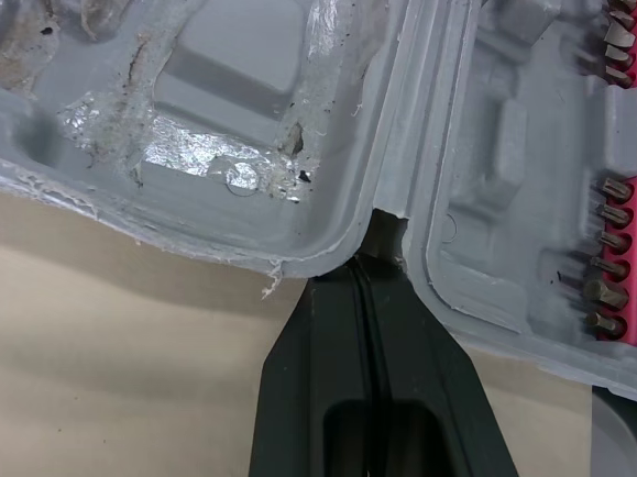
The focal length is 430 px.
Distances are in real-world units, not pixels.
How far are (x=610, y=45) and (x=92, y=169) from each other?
0.541 feet

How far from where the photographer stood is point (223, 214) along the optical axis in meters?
0.09

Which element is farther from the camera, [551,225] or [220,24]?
[551,225]

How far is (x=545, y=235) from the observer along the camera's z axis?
0.410 feet

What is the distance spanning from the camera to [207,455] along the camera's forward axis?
0.314 ft

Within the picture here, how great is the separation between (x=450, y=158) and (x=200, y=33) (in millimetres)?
63

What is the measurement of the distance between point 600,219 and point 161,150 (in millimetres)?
124

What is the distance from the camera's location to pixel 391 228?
0.294 feet

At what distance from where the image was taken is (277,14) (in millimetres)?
105

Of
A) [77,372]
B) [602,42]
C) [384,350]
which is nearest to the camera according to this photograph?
[384,350]

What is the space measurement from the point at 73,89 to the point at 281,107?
0.04m

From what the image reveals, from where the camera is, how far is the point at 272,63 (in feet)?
0.33

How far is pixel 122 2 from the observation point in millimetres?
92

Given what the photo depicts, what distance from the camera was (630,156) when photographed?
4.93 inches

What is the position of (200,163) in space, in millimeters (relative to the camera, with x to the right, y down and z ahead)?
(-26, -17, 94)

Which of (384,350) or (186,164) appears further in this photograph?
(186,164)

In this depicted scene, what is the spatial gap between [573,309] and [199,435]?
0.350 ft

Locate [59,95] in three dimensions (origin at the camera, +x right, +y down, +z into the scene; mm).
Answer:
(-52, -29, 85)

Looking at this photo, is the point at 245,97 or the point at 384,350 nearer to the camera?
the point at 384,350

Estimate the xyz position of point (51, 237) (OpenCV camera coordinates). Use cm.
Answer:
(-5.9, 0.0, 9.3)

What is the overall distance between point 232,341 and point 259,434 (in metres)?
0.05

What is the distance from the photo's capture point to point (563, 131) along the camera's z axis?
136mm

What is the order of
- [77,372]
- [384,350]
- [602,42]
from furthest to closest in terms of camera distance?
[602,42], [77,372], [384,350]
